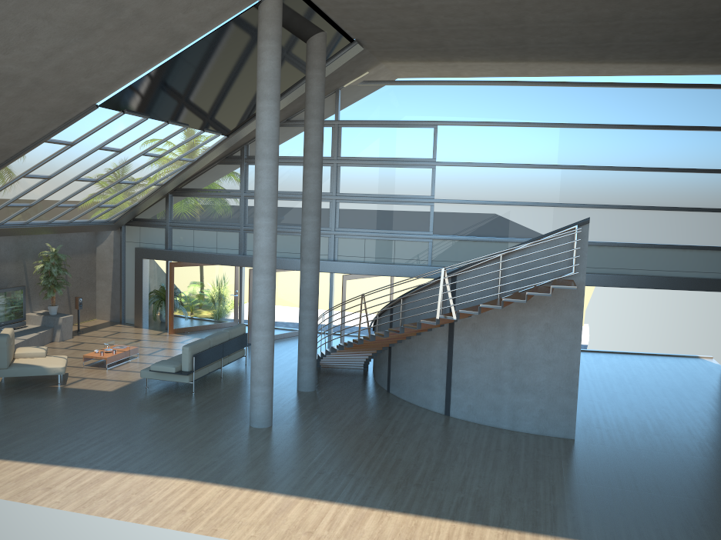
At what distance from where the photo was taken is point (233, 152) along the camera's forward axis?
1781cm

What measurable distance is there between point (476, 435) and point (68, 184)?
32.0ft

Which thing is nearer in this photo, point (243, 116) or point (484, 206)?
point (243, 116)

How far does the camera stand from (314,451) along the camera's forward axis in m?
10.3

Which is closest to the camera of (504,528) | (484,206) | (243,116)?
(504,528)

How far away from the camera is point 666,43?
1370 centimetres

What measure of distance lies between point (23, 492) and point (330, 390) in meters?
6.31

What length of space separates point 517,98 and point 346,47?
4507 mm

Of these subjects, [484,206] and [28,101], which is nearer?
[28,101]

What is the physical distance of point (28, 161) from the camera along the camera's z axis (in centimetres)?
1234

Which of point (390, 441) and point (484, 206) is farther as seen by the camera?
point (484, 206)

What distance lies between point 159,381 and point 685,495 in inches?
377

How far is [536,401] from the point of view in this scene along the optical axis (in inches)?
449

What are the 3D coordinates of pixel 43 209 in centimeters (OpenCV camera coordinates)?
(-714, -136, 1526)

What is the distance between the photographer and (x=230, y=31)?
36.2 feet

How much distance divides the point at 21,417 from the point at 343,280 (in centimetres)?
783

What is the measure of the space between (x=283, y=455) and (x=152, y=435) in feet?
7.29

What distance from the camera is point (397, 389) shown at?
1333 centimetres

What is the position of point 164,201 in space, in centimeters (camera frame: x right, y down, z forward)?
(-545, -190, 1890)

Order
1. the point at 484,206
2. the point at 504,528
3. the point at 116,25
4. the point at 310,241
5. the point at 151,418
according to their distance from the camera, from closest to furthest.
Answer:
the point at 504,528, the point at 116,25, the point at 151,418, the point at 310,241, the point at 484,206

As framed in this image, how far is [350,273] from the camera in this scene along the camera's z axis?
16.9 meters

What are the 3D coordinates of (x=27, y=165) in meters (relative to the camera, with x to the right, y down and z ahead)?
(-6.13, -1.94, 12.46)

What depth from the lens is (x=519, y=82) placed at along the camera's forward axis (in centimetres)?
1605
